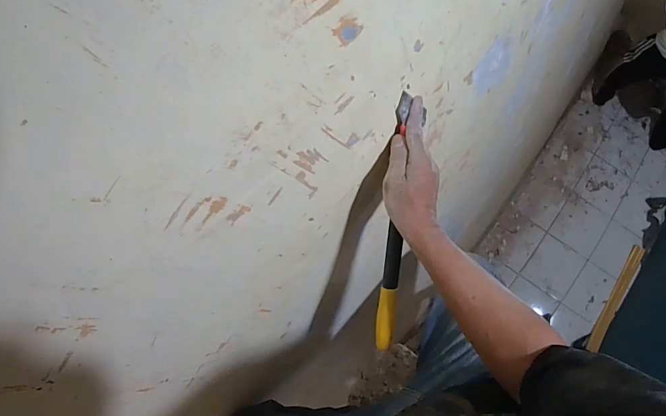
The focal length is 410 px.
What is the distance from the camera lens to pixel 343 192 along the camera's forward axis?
0.503 metres

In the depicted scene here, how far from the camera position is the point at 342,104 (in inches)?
14.72

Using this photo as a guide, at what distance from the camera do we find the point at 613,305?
2.010 meters

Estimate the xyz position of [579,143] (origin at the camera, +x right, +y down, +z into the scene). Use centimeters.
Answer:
(162.0, -41.4, 235.9)

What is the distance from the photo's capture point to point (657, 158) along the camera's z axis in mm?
2198

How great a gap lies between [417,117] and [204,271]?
0.992ft

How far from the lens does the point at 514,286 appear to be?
225.9 centimetres

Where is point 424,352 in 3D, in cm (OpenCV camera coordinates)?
(14.7, 25.0, 66.6)

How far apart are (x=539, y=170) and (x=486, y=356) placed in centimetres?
233.1

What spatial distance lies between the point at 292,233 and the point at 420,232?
147mm

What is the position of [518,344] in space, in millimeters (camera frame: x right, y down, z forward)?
(188, 149, 387)

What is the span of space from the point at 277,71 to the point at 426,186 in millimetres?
252

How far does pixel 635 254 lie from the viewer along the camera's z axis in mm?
2005

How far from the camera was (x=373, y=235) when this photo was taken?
0.703 metres

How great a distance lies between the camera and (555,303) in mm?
2173

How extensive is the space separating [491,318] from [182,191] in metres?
0.327

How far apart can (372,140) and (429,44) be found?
0.422ft

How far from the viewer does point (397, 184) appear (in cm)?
47.5
